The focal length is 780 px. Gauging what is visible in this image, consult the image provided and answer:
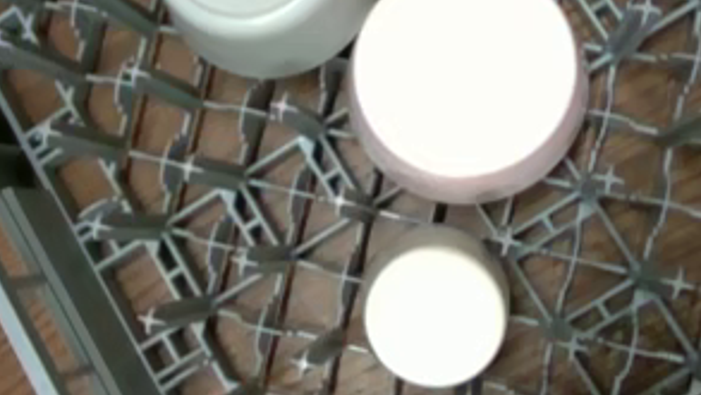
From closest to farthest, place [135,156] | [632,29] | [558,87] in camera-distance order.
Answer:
[558,87], [632,29], [135,156]

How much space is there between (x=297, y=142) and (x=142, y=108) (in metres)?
0.098

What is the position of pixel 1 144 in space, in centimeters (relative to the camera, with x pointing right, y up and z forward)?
(-19.6, 3.0, 43.5)

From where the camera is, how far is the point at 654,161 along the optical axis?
409mm

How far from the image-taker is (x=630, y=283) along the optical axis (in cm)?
40.3

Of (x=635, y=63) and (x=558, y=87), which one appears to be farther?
(x=635, y=63)

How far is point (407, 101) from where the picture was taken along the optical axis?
34.6 cm

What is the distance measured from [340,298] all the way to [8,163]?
0.201 meters

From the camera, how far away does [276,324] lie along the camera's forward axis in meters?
0.435

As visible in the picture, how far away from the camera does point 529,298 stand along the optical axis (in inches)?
16.24

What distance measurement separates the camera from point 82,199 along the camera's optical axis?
461mm

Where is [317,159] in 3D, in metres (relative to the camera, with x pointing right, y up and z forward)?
(-0.019, 0.021, 0.435)

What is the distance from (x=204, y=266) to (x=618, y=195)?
0.757ft

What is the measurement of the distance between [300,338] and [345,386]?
0.036m

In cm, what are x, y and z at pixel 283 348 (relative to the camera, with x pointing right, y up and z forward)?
(-3.7, -8.4, 43.5)

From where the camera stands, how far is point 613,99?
415mm

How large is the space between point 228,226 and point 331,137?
0.251 ft

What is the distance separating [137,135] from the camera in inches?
17.97

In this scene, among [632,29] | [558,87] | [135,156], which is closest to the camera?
[558,87]

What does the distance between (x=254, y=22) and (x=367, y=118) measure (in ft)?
0.226

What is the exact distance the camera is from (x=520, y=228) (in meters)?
0.411

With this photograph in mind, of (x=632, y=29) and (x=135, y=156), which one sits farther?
(x=135, y=156)
